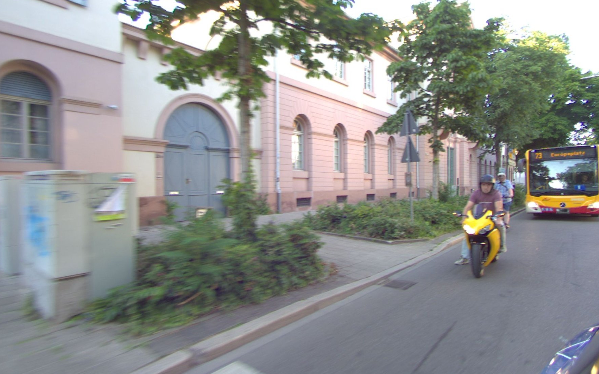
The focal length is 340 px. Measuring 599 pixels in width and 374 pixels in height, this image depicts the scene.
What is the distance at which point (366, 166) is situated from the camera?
66.5 ft

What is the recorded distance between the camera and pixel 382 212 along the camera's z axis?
33.5 ft

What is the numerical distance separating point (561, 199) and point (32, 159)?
701 inches

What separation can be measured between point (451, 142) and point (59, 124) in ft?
103

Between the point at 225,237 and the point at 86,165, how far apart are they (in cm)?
501

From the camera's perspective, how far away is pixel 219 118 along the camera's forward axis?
12.3m

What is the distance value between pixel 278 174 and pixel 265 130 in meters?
1.77

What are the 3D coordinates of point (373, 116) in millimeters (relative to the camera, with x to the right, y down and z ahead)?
(4386, -4003, 19913)

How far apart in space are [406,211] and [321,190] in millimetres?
5184

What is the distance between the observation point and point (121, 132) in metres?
9.06

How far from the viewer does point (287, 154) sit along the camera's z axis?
1416cm

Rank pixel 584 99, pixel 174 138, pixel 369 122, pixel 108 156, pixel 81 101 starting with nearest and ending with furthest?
pixel 81 101, pixel 108 156, pixel 174 138, pixel 369 122, pixel 584 99

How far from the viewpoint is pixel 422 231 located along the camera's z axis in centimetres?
910

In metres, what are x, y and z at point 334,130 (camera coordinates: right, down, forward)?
(1.86, -2.94, 18.13)

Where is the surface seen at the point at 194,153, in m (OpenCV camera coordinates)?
(-3.61, -1.10, 11.54)

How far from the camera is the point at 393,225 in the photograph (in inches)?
352

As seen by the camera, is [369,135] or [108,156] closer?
[108,156]

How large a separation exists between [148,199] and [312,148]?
7791 millimetres

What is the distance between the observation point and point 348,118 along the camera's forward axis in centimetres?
1783

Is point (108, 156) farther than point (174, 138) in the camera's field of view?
No

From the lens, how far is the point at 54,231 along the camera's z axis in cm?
339

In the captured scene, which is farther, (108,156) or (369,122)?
(369,122)

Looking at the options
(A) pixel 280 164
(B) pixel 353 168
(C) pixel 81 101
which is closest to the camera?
(C) pixel 81 101
